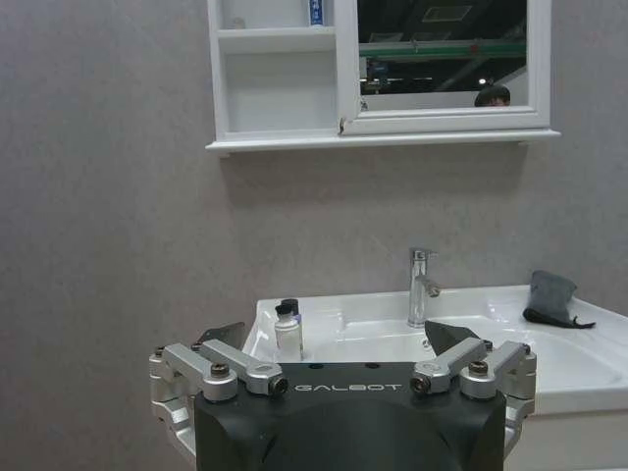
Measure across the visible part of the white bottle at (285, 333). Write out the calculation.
True size ≈ 4.0 cm
Endpoints: (275, 335), (300, 332)
Size in the image = √((300 − 275)² + (335 − 332)²) = 25 px
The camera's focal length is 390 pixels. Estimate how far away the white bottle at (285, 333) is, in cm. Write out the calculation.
Depth = focal length × true size / size in the image = 390 × 4.0 / 25 = 62.4 cm
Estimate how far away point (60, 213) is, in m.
0.97
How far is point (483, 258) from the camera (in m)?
1.02
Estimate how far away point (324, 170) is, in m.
0.98
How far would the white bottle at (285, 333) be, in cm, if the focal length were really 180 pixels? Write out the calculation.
Depth = focal length × true size / size in the image = 180 × 4.0 / 25 = 28.8 cm
